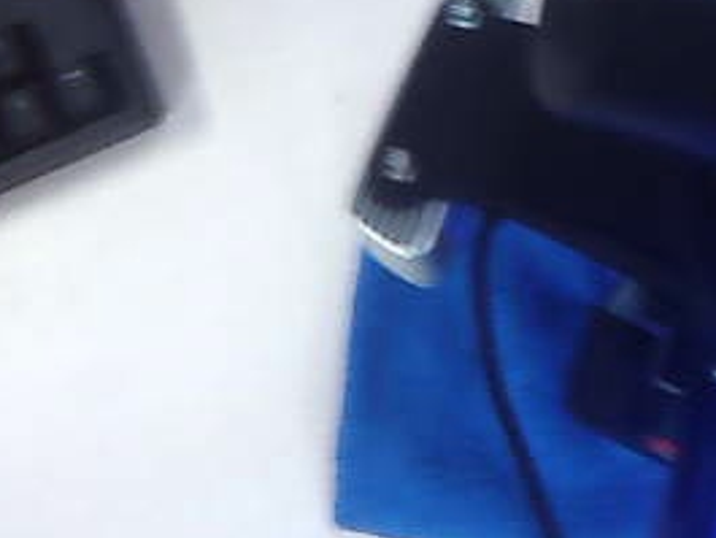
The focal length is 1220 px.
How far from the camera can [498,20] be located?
0.288 m

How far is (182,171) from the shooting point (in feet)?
1.418

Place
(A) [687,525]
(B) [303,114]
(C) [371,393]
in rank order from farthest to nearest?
(B) [303,114], (C) [371,393], (A) [687,525]

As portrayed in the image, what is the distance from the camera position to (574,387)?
11.98 inches

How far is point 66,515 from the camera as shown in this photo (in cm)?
43.5

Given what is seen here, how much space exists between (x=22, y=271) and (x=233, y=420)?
0.302ft

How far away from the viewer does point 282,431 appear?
1.370 feet

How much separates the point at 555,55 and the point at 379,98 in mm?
233

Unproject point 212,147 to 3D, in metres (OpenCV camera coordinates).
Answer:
(-0.050, -0.042, 0.430)

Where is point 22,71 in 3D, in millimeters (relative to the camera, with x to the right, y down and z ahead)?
(-109, -65, 416)

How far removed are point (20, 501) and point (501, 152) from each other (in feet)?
0.792

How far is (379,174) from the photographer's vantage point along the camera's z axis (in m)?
0.299

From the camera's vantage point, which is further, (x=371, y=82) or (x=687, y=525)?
(x=371, y=82)

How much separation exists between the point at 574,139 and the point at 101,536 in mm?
239

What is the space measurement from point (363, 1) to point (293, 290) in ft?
0.334

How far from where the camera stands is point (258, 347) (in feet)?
1.382

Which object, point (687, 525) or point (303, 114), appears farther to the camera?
point (303, 114)

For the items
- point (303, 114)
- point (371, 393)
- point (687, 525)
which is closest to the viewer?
point (687, 525)

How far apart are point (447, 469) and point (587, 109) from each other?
0.216 m

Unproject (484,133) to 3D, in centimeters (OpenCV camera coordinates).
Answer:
(2.9, -3.1, 27.7)

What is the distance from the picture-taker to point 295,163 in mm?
422

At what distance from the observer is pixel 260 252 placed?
1.389ft

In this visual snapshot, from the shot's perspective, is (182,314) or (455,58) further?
(182,314)
